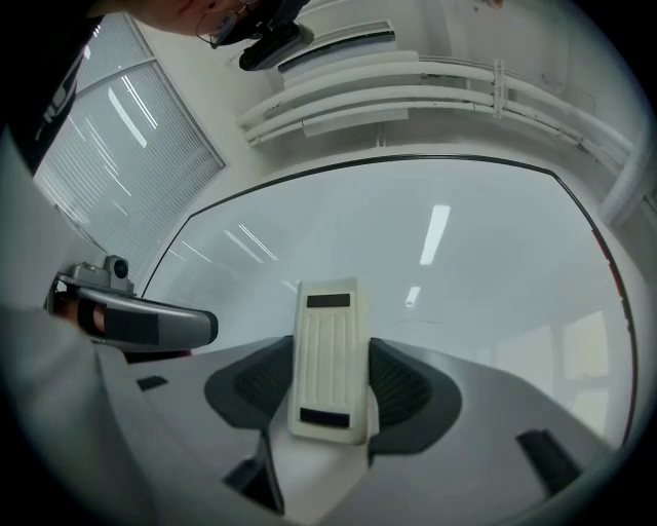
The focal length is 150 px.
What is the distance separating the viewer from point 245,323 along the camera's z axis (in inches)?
6.41

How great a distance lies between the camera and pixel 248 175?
1.207m

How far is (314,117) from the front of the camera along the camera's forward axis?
0.934 meters

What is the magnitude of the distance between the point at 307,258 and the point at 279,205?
15.7 cm

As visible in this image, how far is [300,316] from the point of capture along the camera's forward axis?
10.0 cm

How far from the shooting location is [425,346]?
10.0 cm

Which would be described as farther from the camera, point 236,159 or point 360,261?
point 236,159

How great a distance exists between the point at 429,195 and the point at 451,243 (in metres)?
0.084

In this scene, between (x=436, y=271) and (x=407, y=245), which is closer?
(x=436, y=271)

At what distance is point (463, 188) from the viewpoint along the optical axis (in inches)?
6.66

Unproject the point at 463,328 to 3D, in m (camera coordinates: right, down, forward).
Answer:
(0.107, 0.053, 0.096)

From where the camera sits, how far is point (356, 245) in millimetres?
174

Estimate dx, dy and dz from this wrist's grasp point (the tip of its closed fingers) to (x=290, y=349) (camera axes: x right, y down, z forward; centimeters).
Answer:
(-1.8, 0.3, -1.8)

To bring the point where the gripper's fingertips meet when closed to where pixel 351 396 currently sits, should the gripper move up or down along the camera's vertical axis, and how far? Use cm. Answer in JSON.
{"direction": "down", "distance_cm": 2.5}

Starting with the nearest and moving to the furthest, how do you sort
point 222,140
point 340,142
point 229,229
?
1. point 229,229
2. point 222,140
3. point 340,142

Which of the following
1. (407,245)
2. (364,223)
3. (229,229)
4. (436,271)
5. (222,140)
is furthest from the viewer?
(222,140)

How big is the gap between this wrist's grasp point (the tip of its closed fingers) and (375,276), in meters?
0.075

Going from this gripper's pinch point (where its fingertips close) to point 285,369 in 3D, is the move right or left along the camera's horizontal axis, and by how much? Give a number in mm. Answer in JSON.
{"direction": "left", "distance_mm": 19}

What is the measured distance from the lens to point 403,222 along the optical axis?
0.170 meters

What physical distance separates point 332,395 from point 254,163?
1696 mm

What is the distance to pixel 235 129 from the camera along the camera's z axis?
39.44 inches

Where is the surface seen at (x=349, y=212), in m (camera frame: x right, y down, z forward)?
(0.027, -0.068, 0.208)

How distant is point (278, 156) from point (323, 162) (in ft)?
2.671

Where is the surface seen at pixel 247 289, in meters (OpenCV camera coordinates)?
(-0.109, 0.037, 0.191)

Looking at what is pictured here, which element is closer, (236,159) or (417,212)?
(417,212)

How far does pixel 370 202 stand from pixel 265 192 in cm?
26.9

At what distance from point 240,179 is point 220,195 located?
0.261 m
